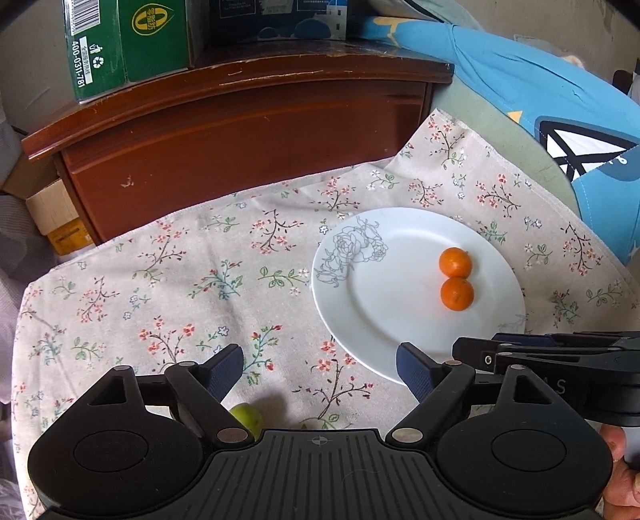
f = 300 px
Prompt: Could you tell me how far apart the point at (469, 39) and the point at (94, 117) really are (m)?
Response: 0.42 m

Prompt: Could you tell me how far apart the point at (545, 288) and the point at (109, 73) really are (m)?
Response: 0.48 m

Prompt: Could you tell me how far apart the point at (348, 297) and the point at (244, 42) really are (m)?
Response: 0.47 m

